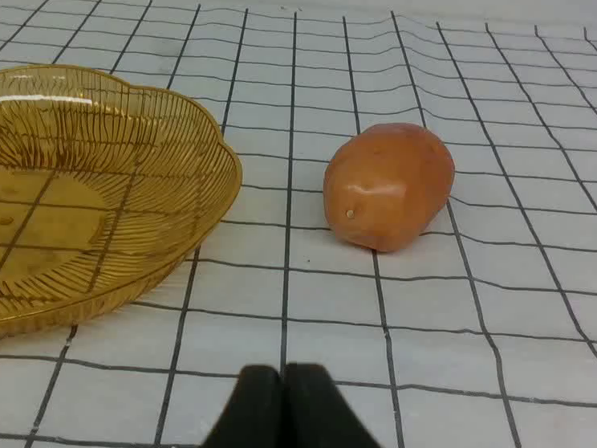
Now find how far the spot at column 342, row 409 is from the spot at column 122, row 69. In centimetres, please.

~51.6 centimetres

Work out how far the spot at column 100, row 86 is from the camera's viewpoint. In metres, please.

~0.463 metres

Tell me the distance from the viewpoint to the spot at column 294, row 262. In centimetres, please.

~38.1 centimetres

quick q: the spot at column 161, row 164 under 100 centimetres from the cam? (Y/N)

Y

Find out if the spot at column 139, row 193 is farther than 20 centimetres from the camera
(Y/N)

Y

